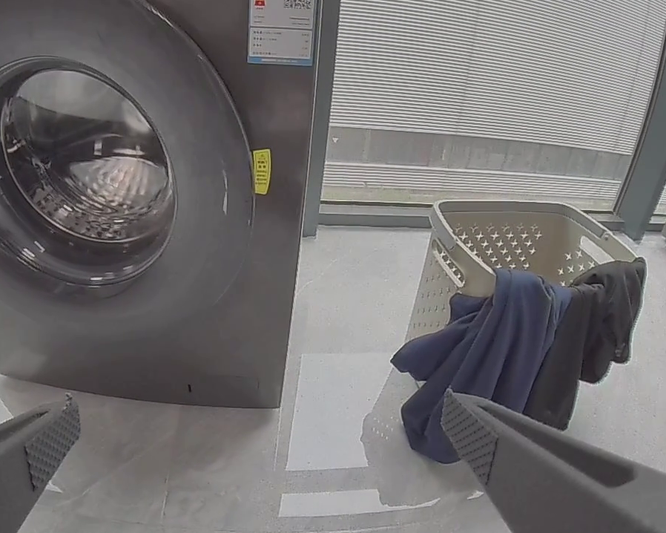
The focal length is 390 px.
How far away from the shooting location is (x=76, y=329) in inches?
19.15

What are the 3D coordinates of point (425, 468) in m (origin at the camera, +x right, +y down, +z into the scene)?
(0.174, 0.361, 0.672)

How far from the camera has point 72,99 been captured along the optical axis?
36.2cm

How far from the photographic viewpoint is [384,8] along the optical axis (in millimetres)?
1016

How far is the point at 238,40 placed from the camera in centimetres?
33.4

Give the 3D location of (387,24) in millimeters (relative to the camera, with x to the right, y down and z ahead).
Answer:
(193, -723, 1048)

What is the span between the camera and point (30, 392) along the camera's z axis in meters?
0.612

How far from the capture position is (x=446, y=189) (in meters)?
1.432

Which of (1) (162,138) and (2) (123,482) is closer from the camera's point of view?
(1) (162,138)

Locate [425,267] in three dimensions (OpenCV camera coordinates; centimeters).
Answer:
(18.1, 0.4, 76.7)

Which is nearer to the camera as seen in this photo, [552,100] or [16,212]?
[16,212]

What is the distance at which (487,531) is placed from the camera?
582mm

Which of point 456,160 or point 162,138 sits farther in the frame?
point 456,160

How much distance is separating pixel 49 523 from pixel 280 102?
2.295ft

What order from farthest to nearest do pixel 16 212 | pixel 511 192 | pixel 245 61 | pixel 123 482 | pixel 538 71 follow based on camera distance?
pixel 511 192 → pixel 538 71 → pixel 123 482 → pixel 16 212 → pixel 245 61

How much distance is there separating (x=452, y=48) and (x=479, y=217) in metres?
0.691

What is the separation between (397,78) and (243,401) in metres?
1.035

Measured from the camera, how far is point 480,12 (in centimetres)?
106.7

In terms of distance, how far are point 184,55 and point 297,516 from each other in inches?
25.74

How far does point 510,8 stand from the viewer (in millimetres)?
1074

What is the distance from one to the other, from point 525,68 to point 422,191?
57.6cm

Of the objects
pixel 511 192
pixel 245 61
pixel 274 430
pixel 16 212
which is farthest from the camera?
pixel 511 192

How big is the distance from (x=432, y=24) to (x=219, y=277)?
1087mm
